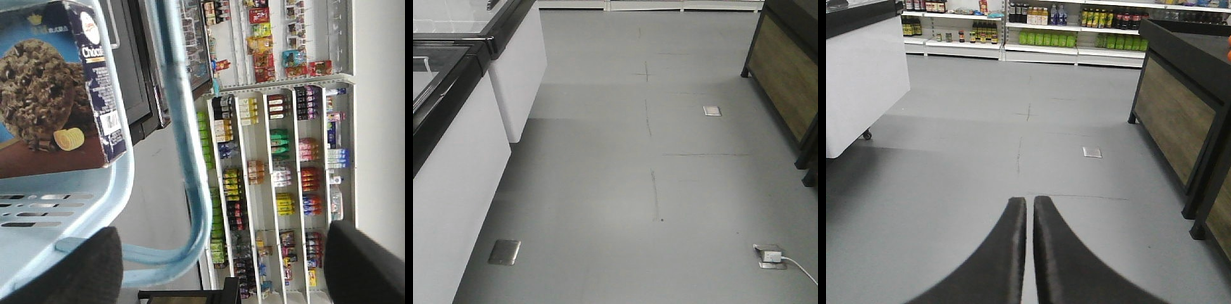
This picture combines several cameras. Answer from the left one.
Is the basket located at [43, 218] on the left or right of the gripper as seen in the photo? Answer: Left
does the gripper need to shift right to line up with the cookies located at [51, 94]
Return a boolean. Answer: False
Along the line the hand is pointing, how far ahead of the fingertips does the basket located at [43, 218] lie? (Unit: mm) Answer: 126 mm
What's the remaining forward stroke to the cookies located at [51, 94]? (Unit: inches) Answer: 6.6 in
